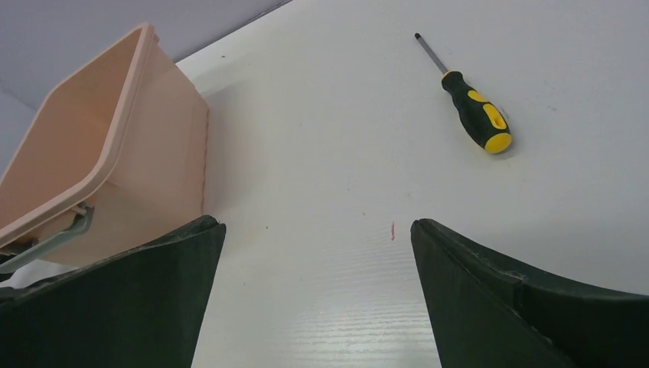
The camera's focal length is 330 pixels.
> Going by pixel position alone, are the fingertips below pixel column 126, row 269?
no
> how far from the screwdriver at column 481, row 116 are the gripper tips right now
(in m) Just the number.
0.189
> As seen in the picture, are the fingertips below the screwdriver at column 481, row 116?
yes
